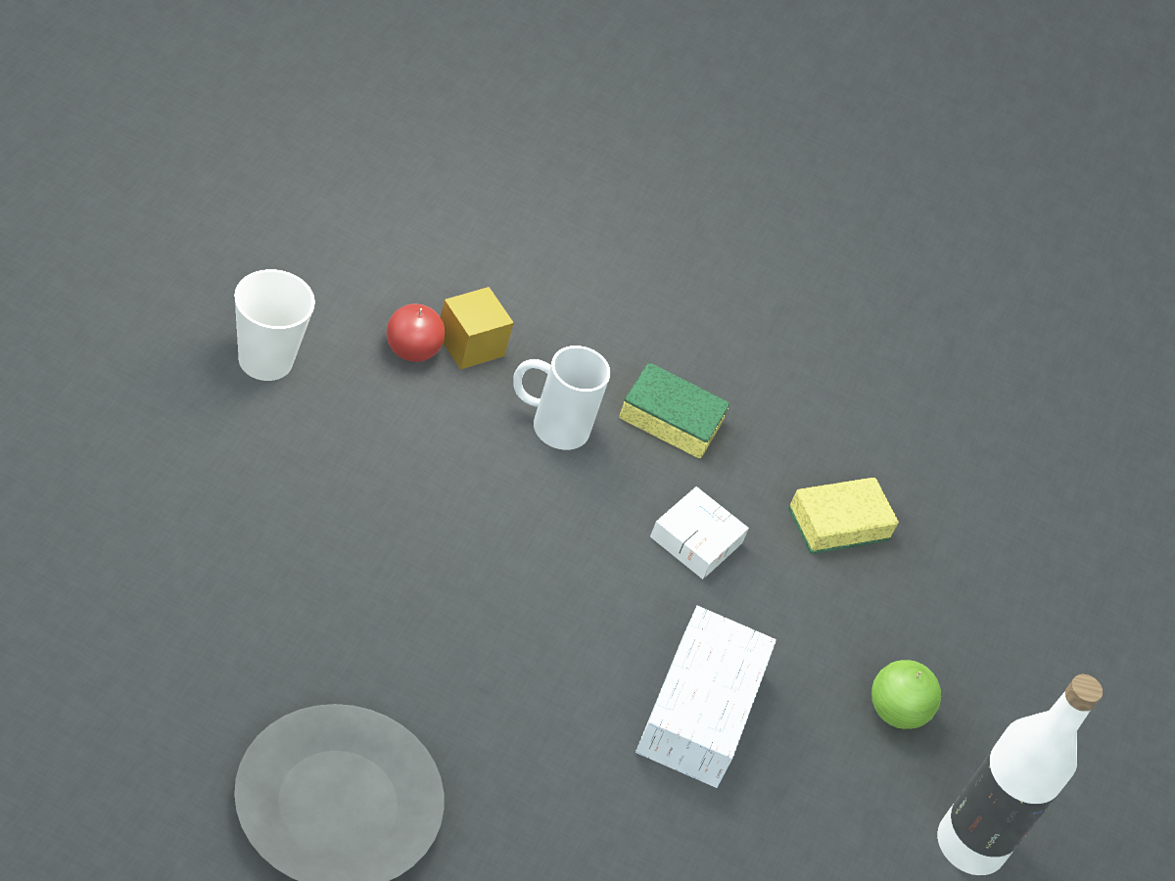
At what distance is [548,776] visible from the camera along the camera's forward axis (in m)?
2.080

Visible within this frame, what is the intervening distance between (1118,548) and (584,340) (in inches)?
26.82

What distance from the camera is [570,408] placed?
90.55 inches

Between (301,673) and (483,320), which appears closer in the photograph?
(301,673)

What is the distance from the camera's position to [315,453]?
2274 mm

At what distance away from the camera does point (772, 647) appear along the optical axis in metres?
2.166

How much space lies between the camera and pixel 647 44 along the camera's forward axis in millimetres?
2847

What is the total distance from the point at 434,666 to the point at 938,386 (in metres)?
0.785

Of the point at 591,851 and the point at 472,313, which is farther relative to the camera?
the point at 472,313

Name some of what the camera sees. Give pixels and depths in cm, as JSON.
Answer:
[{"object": "sponge", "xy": [674, 410], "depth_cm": 238.0}, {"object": "cup", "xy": [271, 322], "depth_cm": 234.0}]

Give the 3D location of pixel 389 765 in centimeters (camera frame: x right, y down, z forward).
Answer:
(-19.6, 32.1, 204.1)

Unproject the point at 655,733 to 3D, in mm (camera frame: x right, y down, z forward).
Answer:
(69, 296, 2084)

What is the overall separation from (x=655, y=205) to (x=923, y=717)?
0.805 m

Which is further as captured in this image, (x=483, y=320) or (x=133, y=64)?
(x=133, y=64)

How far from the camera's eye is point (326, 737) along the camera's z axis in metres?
2.043

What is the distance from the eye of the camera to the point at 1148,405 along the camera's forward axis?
261.0 centimetres

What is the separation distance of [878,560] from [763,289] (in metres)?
0.420

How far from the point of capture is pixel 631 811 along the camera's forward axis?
2076 millimetres
